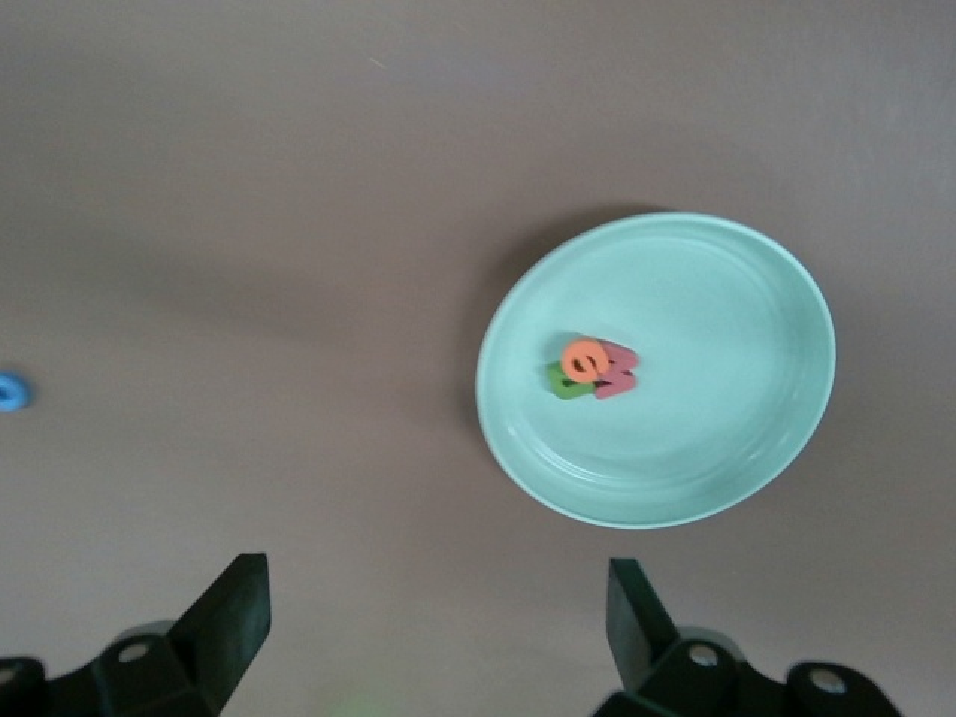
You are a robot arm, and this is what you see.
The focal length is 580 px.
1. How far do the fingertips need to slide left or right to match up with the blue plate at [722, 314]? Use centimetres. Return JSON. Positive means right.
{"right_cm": 14.7}
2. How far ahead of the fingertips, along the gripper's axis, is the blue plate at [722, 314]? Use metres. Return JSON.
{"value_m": 0.167}
